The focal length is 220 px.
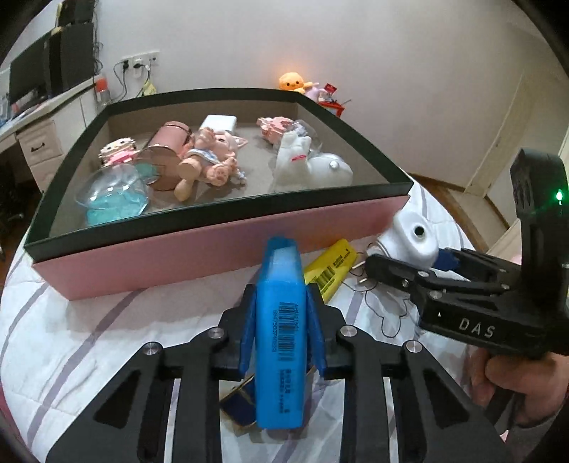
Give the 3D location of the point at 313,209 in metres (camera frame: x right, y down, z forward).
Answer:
(0.020, -0.015, 0.126)

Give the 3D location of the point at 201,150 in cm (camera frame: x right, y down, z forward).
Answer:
(-6.0, -6.5, 15.5)

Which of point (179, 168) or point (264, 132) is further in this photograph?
point (264, 132)

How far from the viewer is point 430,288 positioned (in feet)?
0.321

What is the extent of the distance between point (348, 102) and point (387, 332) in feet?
4.969

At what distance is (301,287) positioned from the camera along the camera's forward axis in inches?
4.24

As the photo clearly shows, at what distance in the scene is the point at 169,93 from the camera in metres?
0.214

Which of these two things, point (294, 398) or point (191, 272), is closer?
point (294, 398)

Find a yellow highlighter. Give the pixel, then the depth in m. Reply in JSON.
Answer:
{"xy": [331, 267], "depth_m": 0.147}

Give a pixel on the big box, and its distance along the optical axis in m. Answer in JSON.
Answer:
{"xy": [221, 246], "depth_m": 0.119}

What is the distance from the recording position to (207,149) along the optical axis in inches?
6.34

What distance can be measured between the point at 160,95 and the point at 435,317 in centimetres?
34.2

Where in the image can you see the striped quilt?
(89, 342)

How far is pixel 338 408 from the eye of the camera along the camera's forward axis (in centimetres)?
9.4

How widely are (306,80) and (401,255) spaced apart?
1.345 m

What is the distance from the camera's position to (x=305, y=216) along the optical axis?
127 millimetres

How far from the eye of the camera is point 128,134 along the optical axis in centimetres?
22.0

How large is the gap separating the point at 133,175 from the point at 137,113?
13.6 cm

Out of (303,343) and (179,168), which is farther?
(179,168)

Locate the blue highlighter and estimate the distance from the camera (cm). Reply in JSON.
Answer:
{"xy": [281, 342], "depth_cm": 9.3}

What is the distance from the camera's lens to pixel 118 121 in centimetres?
20.1
